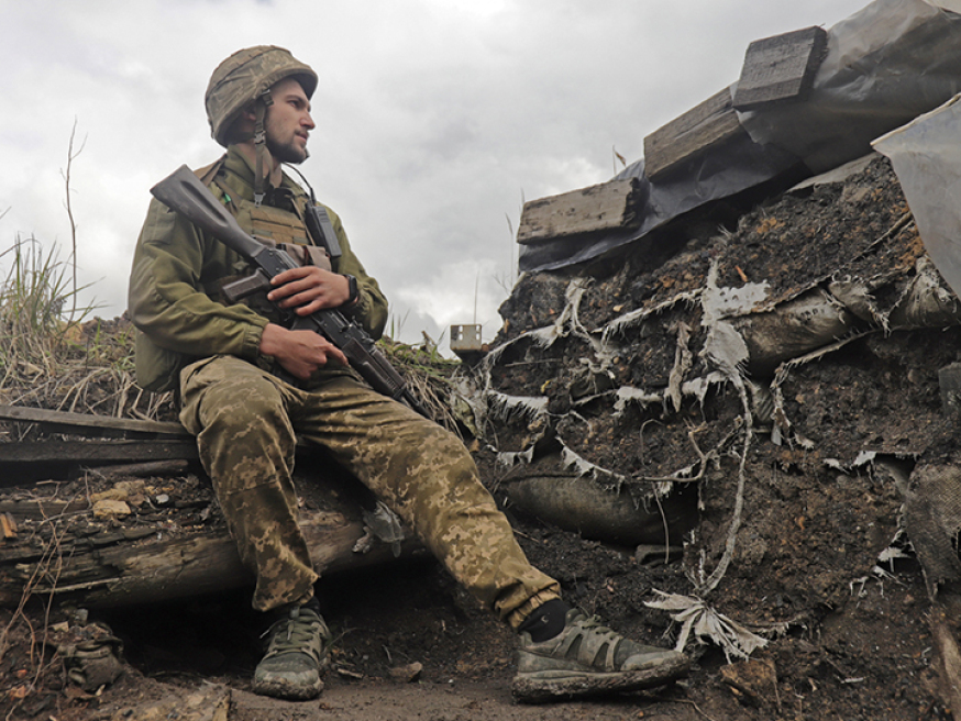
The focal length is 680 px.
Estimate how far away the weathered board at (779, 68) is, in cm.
230.7
